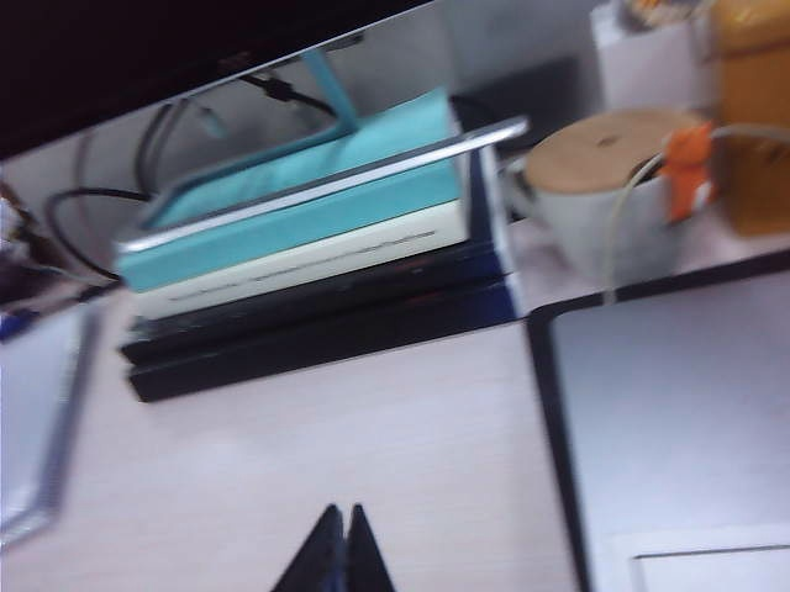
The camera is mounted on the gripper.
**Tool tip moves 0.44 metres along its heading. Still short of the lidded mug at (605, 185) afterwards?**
No

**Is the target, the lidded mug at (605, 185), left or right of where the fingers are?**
Right

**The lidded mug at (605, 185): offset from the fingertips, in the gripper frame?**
Right by 0.113 metres, down by 0.026 metres and forward by 0.227 metres

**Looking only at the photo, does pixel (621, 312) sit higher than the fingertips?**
Yes

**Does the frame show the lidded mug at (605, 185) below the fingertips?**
No

